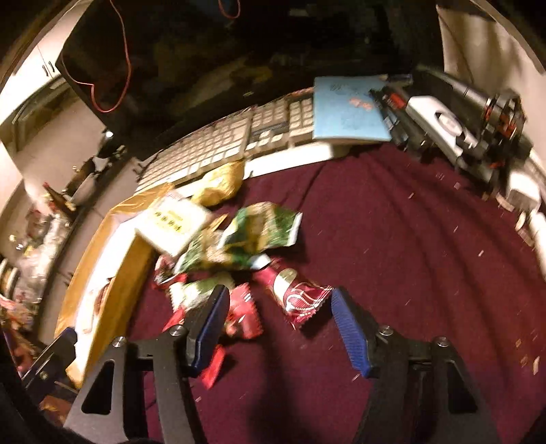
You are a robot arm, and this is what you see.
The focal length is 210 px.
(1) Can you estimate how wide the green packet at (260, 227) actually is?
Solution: About 5.1 centimeters.
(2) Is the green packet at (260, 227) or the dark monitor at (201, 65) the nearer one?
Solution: That's the green packet.
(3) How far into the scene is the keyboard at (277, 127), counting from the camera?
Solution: About 27.3 centimeters from the camera.
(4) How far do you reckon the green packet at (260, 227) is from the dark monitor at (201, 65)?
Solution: About 32.6 centimeters.
